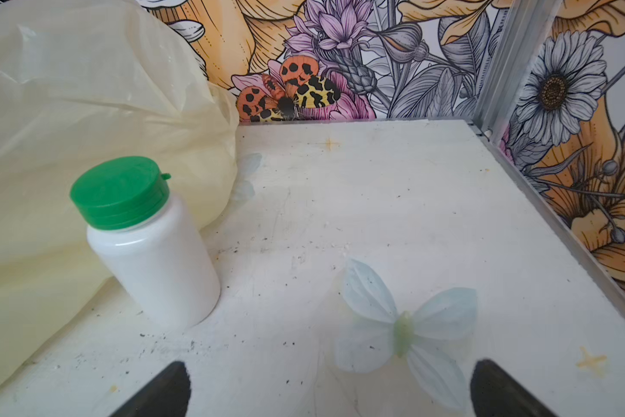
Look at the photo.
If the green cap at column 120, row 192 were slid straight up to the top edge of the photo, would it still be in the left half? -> yes
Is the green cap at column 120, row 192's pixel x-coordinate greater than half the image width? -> no
